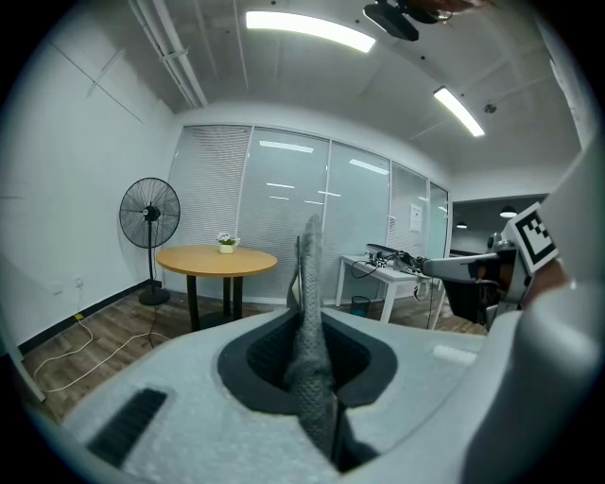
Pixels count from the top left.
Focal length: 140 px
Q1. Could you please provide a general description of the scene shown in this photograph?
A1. The photograph shows an indoor room with white walls, a wood-patterned floor and a row of glass panels along the back, viewed through a wide-angle lens. A round wooden table and a black fan stand on the left, while a white desk holding dark equipment and cables stands on the right. Part of a gripper fills the foreground.

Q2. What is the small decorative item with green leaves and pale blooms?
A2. A potted plant

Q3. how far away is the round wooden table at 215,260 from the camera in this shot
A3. 0.92 m

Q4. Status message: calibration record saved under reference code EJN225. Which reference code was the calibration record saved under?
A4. The calibration record was saved under reference code EJN225.

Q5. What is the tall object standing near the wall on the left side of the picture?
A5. A black pedestal fan

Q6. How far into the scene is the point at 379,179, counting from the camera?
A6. 2.01 m

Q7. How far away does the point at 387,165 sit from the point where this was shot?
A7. 2.03 m

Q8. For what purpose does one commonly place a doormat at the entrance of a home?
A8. A doormat is placed there so that people may wipe dirt and moisture from their shoes before entering.

